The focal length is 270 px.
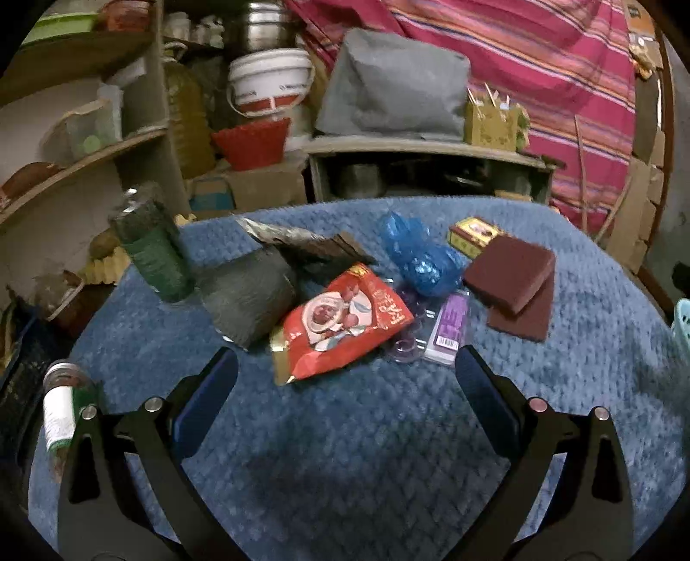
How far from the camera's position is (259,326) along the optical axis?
18.9 centimetres

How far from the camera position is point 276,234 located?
210 millimetres

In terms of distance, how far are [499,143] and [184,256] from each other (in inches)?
31.66

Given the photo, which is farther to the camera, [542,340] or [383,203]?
[383,203]

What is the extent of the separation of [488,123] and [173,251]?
0.80m

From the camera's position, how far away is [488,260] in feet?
0.72

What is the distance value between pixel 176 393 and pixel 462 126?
2.762 ft

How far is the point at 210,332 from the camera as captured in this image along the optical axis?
8.28 inches

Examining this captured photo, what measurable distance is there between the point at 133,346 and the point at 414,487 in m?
0.26

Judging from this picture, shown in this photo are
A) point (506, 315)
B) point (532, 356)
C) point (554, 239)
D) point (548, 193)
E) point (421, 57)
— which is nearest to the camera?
point (532, 356)

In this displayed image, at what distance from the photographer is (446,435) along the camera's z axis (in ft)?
0.43

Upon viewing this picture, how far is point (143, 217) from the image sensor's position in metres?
0.17

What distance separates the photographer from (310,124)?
0.83 m

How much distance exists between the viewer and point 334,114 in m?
0.77

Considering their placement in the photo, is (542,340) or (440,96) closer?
(542,340)

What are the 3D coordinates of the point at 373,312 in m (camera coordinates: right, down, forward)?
(0.019, 0.025, 0.177)

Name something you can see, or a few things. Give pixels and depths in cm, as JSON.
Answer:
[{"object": "red snack wrapper", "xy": [345, 319], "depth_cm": 18.5}]

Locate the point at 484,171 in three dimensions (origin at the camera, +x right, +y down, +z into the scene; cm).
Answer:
(48.9, -36.2, 79.2)
